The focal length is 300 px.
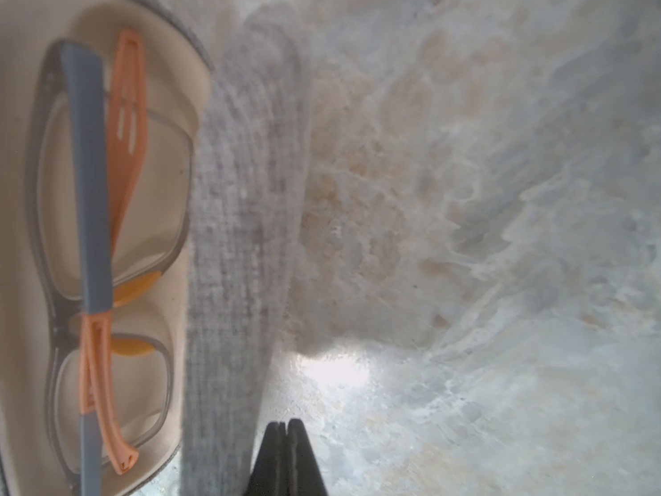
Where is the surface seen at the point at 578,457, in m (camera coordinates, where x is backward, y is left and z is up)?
(-0.116, -0.084, -0.068)

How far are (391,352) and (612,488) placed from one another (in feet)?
0.29

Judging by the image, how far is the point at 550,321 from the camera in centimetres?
10.4

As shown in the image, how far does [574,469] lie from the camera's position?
0.387 feet

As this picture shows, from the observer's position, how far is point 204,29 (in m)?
0.09

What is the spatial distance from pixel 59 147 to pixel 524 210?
0.12 metres

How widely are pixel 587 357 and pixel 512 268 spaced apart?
36 millimetres

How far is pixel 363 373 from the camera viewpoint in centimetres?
11.6

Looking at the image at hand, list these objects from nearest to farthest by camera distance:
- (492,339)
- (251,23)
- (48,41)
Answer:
(48,41)
(251,23)
(492,339)

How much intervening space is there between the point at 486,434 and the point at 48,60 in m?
0.16

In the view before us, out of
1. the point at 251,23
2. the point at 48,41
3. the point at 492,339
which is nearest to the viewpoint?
the point at 48,41

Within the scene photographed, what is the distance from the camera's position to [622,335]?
0.339ft

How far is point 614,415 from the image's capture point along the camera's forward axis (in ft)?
0.36

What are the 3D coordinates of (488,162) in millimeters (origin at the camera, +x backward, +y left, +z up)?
(-93, -43, 22)

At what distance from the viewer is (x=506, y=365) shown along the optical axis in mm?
110

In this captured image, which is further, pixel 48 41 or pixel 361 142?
pixel 361 142

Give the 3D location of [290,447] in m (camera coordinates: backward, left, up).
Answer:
(-0.078, 0.011, -0.050)

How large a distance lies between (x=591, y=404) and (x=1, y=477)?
16.9cm

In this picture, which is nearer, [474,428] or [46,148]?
[46,148]

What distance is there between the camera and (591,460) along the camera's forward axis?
0.381 feet

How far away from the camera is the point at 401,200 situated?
98 millimetres

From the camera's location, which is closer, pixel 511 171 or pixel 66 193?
pixel 66 193

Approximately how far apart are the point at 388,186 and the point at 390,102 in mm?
22
